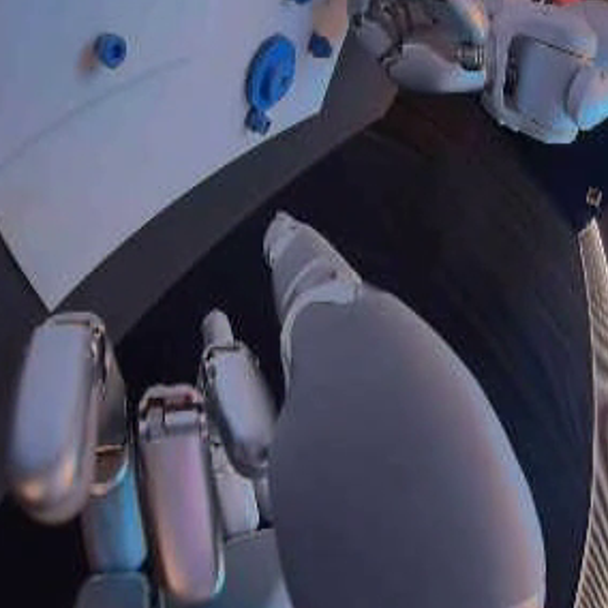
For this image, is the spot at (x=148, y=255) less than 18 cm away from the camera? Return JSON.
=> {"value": false}
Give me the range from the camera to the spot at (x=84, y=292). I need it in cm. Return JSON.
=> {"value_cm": 20.8}
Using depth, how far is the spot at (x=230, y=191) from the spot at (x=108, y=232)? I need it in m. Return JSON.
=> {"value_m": 0.175}
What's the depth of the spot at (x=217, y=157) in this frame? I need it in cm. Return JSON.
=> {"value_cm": 27.6}
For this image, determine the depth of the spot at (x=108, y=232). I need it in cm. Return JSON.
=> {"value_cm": 19.8}
